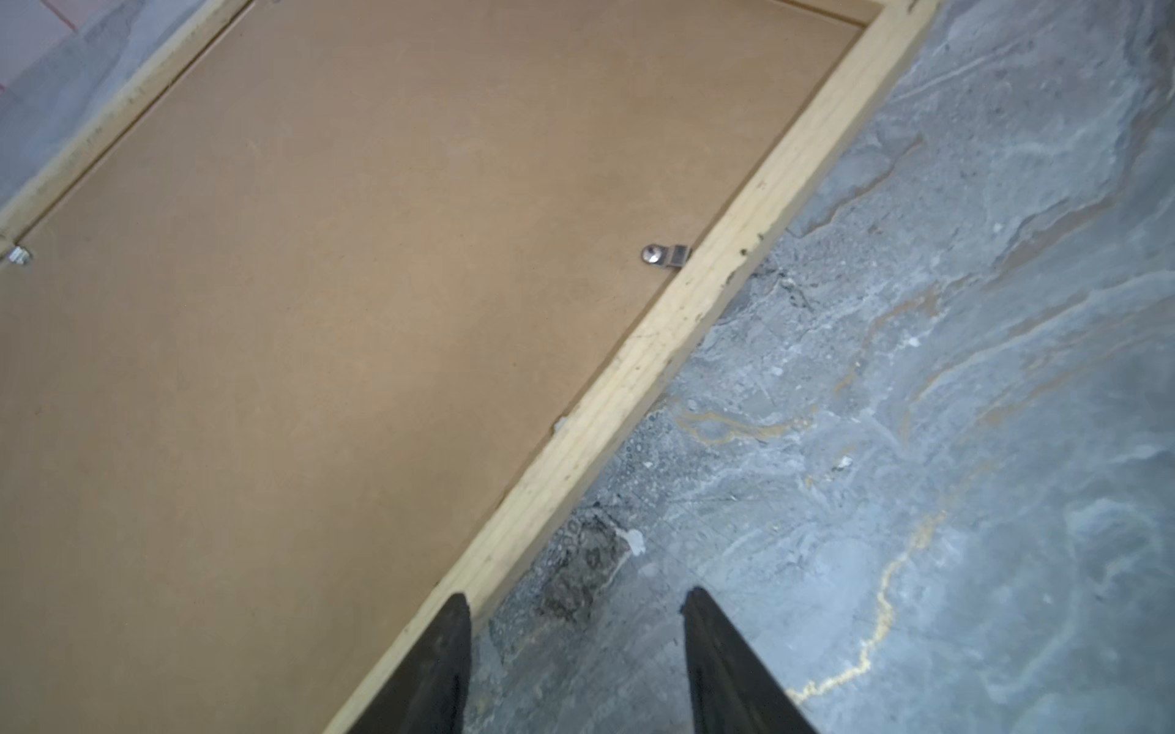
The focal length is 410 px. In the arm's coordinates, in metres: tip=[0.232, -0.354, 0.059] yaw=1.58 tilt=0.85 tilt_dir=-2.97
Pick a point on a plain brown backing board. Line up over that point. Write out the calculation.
Plain brown backing board: pixel (349, 286)
Spot straight below the gripper: (598, 594)
Offset right in the image ~ -0.103 m
Offset up in the image ~ 0.114 m
Image right, in the arm's axes = (cos(yaw), sin(yaw)) = (cos(1.58), sin(1.58)) = (-0.009, 1.000)
Image up, in the arm's axes = (-sin(yaw), cos(yaw)) = (-1.000, -0.009)
Move = offset right * image right + offset up * image up = -0.103 * (-0.009, 1.000) + 0.114 * (-1.000, -0.009) = (-0.113, -0.104) m
Goal = tip + move = (0.232, -0.354) + (-0.113, -0.104) = (0.119, -0.458) m
Length of the move = sqrt((-0.113)**2 + (-0.104)**2) = 0.154 m
Lined up to begin with (within 0.02 m)? 0.154 >= 0.02, so no
